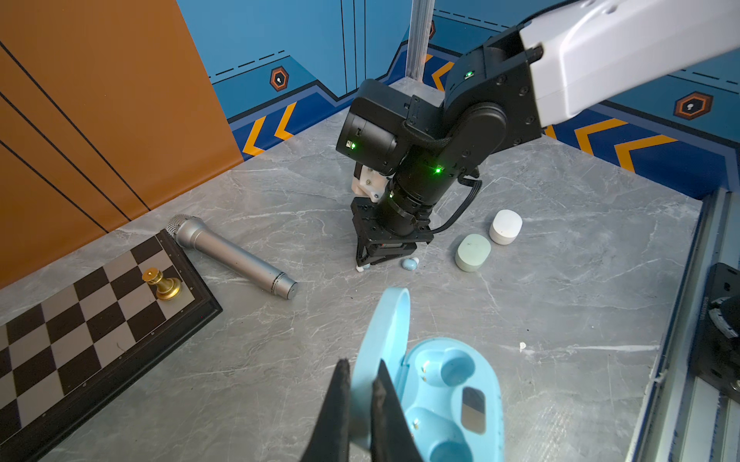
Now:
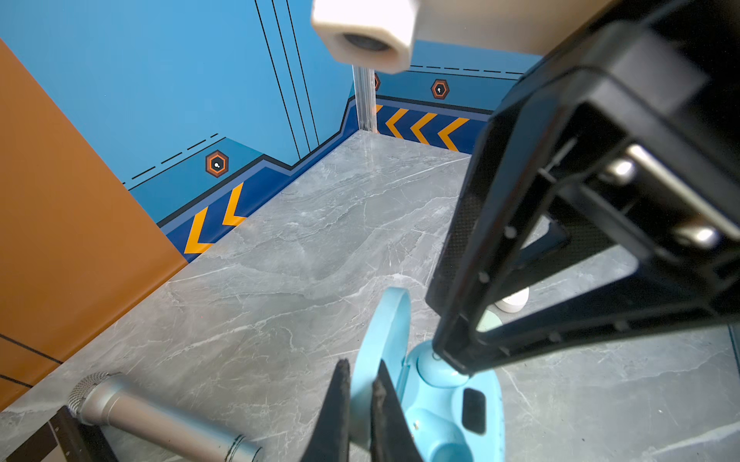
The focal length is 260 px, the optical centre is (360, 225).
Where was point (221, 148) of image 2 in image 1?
[284, 64]
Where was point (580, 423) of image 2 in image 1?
[529, 321]
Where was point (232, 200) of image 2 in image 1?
[285, 115]
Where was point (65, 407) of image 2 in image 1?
[164, 229]
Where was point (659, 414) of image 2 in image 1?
[591, 328]
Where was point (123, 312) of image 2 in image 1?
[194, 186]
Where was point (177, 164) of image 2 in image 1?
[249, 71]
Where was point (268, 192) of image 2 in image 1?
[315, 117]
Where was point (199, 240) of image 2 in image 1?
[255, 144]
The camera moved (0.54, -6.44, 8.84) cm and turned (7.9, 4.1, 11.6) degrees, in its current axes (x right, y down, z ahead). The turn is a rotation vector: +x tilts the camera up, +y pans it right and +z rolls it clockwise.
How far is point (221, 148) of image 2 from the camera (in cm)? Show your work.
In image 1: (284, 64)
Lens distortion: small, but non-square pixels can throw off triangulation
Estimated depth ≈ 48.3 cm
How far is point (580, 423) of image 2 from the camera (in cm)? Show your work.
In image 1: (529, 321)
Lens distortion: small, but non-square pixels can throw off triangulation
Estimated depth ≈ 26.3 cm
